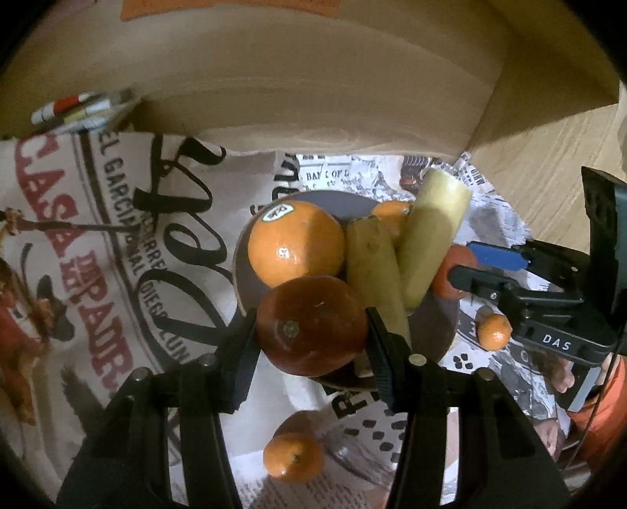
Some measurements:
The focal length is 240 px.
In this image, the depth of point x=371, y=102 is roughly 10 in.
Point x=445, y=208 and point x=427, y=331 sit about 4 in from each other.
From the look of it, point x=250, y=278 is 6 in from the camera.
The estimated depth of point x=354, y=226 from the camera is 6 in.
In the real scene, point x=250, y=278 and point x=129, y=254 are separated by 4 in, point to point.
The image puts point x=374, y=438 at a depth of 5 in.
